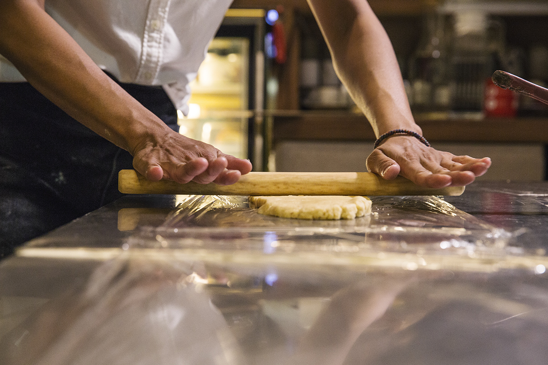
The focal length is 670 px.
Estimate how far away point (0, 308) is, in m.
0.506
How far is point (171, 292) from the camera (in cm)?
51.3
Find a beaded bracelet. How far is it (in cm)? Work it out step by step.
Pixel: (400, 132)
Endpoints: (375, 141), (424, 138)
Apparent span = √((424 - 375)² + (141 - 138)²) = 49 px
Real span ≈ 6.6 cm
Depth = focal length · real span / apparent span = 670 · 6.6 / 49 = 90.2 cm
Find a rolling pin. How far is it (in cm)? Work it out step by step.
Pixel: (287, 186)
Endpoints: (118, 186), (463, 189)
Apparent span = √((463 - 118)² + (189 - 186)²) = 345 px
Real span ≈ 41.2 cm
Depth = focal length · real span / apparent span = 670 · 41.2 / 345 = 80.0 cm
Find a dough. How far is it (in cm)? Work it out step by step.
Pixel: (313, 206)
Endpoints: (249, 202), (370, 207)
Apparent span = √((370 - 249)² + (207 - 202)²) = 121 px
Real span ≈ 13.0 cm
Depth = focal length · real span / apparent span = 670 · 13.0 / 121 = 72.0 cm
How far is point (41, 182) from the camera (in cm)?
91.5
